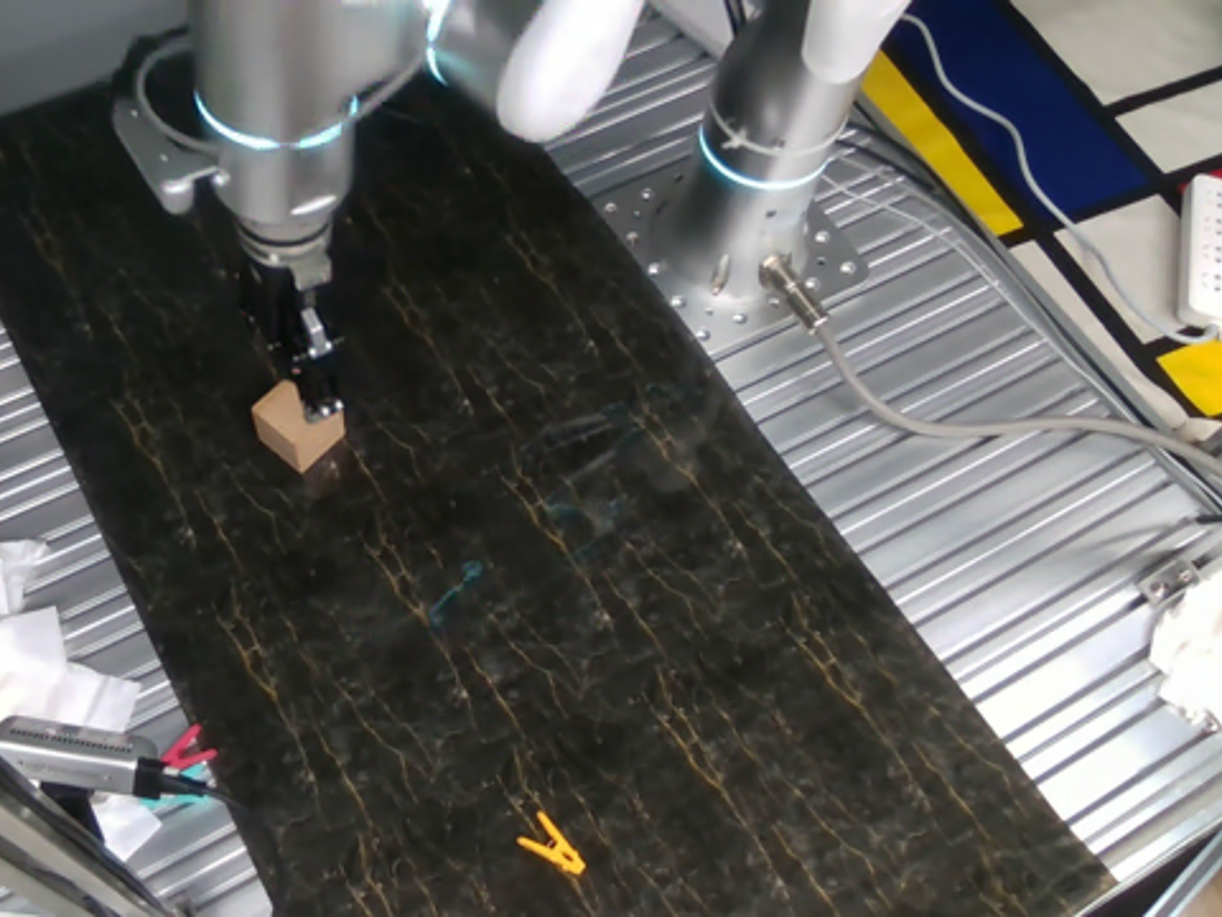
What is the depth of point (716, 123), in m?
1.063
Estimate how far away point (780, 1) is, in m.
0.917
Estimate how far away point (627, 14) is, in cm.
68.3
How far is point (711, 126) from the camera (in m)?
1.075
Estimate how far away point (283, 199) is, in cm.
76.2
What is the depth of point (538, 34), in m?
0.660
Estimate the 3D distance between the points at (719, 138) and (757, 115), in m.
0.058
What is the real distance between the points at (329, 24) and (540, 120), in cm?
13.4
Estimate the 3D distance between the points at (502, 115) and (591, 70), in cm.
5.8
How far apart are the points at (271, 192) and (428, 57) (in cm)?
13.3
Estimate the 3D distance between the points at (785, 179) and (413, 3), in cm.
50.4
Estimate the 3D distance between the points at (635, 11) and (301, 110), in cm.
20.6
